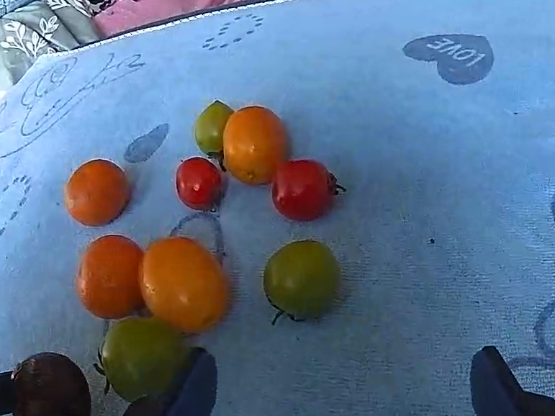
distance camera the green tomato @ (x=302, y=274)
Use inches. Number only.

6.5

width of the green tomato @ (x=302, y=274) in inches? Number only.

1.2

